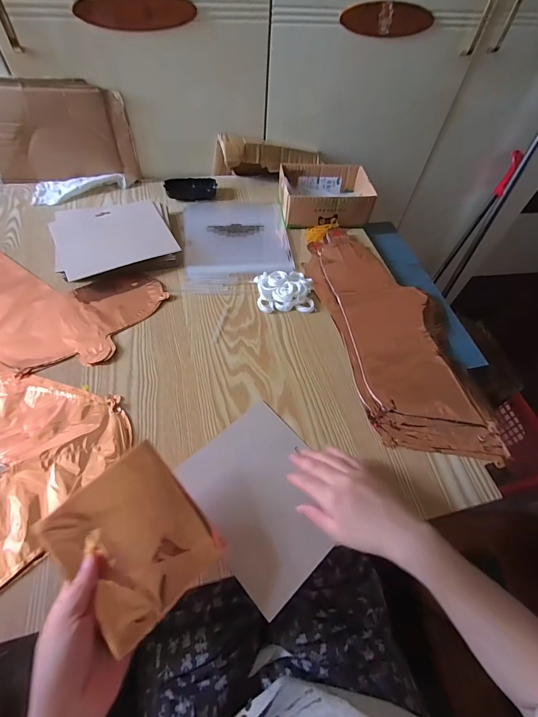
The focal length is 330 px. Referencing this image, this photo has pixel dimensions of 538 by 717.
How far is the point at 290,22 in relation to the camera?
63.4 cm

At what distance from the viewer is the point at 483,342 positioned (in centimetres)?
87.0

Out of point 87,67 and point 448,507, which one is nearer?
point 448,507

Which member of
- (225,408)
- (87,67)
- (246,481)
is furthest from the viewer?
(87,67)

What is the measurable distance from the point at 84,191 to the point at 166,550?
2.473 feet

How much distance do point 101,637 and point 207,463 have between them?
0.181m

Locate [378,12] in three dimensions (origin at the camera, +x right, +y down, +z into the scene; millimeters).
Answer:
(210, -662, 640)

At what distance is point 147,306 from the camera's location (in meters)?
0.568

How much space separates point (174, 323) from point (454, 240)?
1.085 metres

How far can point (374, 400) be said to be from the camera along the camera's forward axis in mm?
495

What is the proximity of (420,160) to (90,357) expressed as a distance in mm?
964

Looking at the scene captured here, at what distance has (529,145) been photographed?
0.913 metres

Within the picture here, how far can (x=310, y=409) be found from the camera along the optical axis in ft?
1.589

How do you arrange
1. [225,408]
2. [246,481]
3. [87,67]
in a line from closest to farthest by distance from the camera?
1. [246,481]
2. [225,408]
3. [87,67]

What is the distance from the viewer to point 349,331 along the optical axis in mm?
568

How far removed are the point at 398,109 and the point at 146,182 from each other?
62.3 cm

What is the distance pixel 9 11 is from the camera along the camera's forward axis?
530mm

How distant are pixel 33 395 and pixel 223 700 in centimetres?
44.5

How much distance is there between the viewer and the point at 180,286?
0.598 meters

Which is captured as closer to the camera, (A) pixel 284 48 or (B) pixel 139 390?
(B) pixel 139 390

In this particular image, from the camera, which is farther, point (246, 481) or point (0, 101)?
point (0, 101)

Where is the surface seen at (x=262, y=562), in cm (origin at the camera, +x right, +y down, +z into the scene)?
(-0.7, 22.8, 37.5)

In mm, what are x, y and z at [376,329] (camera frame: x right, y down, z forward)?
(184, -49, 570)
